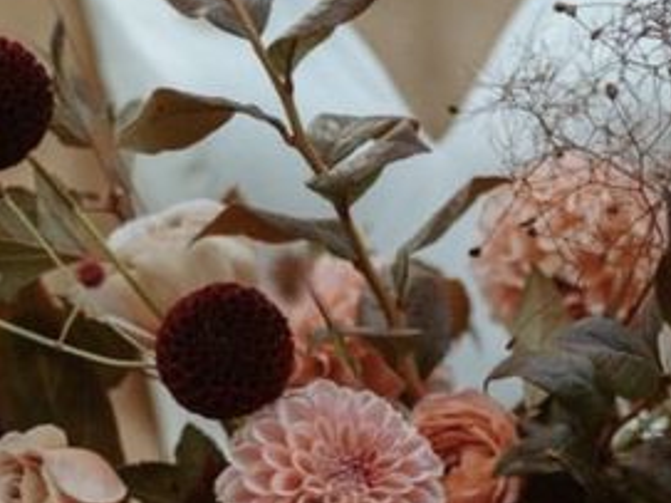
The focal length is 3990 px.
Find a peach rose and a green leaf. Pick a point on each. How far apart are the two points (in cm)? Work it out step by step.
Peach rose: pixel (164, 263), depth ~ 176.6 cm
Green leaf: pixel (50, 377), depth ~ 175.5 cm
Difference across the image ~ 7.1 cm
Depth difference = 176.6 - 175.5 = 1.1 cm
Straight-line distance = sqrt(difference across the image**2 + depth difference**2) = sqrt(7.1**2 + 1.1**2) = 7.2 cm
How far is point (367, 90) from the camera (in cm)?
235.9
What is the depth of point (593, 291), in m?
1.79
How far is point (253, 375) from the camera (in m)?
1.63
